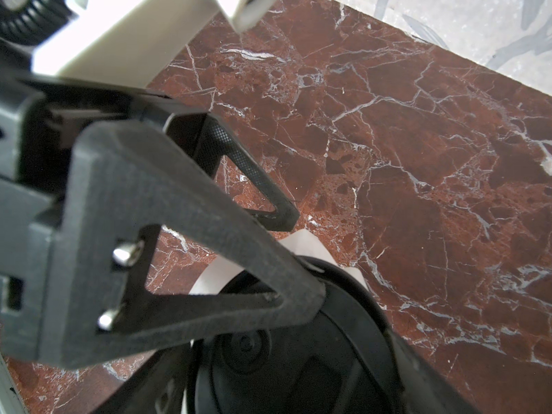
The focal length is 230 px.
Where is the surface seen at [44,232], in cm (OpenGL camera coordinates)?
(-5.1, -0.5, -5.3)

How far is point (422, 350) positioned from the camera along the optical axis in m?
0.235

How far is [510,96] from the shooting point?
0.321m

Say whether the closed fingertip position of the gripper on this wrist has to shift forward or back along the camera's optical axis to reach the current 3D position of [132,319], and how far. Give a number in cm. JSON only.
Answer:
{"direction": "back", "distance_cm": 2.2}

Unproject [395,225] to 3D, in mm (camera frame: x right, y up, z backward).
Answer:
(147, -21, -281)

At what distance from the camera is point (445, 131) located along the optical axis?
1.034 feet

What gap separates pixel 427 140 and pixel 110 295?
1.220ft

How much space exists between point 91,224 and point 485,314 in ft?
1.109

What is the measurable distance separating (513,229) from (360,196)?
177 mm

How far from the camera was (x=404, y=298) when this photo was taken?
9.96 inches

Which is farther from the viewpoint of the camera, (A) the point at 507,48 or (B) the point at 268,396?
(A) the point at 507,48

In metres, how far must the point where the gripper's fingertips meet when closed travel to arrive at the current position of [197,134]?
0.106

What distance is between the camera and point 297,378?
0.273ft

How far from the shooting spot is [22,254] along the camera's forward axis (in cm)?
6.2

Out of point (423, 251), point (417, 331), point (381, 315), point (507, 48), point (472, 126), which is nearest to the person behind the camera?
point (381, 315)

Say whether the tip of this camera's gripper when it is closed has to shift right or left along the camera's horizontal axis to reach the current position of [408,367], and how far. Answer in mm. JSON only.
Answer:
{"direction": "right", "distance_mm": 39}

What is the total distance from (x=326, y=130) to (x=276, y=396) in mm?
317

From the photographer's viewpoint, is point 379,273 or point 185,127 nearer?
point 185,127

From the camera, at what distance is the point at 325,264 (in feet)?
0.339

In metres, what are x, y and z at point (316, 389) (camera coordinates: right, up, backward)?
(0.014, -0.060, -0.081)

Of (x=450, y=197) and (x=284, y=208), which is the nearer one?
(x=284, y=208)

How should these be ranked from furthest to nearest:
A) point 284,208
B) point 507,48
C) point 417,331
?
point 507,48 → point 417,331 → point 284,208

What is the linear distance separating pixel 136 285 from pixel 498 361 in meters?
0.328

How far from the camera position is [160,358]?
7.9cm

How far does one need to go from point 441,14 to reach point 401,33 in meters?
0.057

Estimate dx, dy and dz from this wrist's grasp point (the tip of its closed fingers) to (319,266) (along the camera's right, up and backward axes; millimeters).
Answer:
(16, 26, -8)

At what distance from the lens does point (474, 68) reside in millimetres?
345
